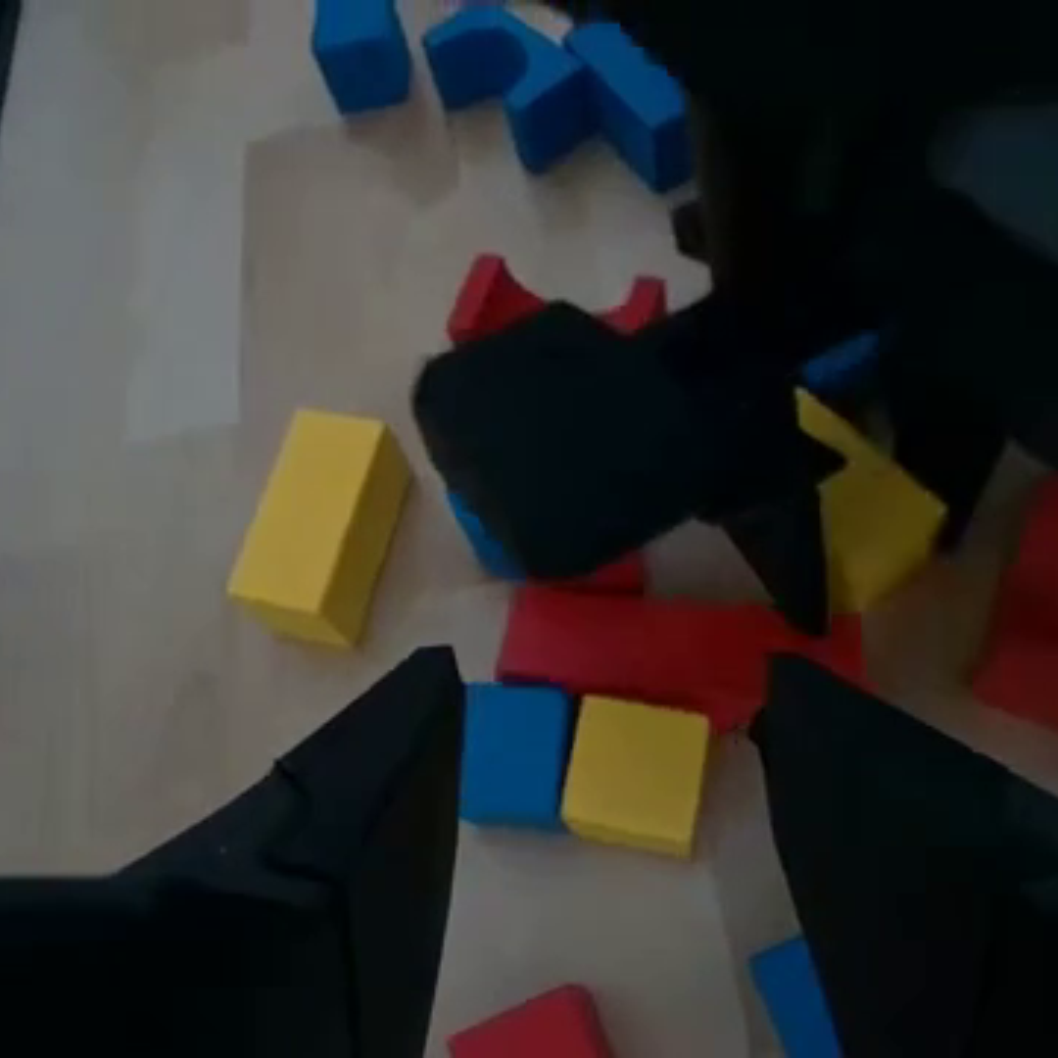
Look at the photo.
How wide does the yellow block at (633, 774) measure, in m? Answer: 0.030 m, roughly.
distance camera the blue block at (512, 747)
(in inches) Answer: Roughly 8.9 in from the viewpoint.
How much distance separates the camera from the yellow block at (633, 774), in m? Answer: The camera is 0.218 m from the yellow block at (633, 774).
